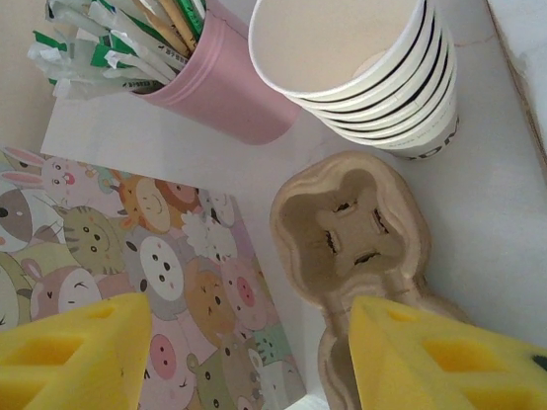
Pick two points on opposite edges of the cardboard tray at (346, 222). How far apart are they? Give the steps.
Real size ≈ 9.3 cm
Edge pixels: (305, 299), (430, 248)
Size in pixels = √((430 − 305)² + (299 − 248)²) = 135 px
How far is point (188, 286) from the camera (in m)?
0.297
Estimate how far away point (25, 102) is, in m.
0.737
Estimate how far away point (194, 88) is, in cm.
30.6
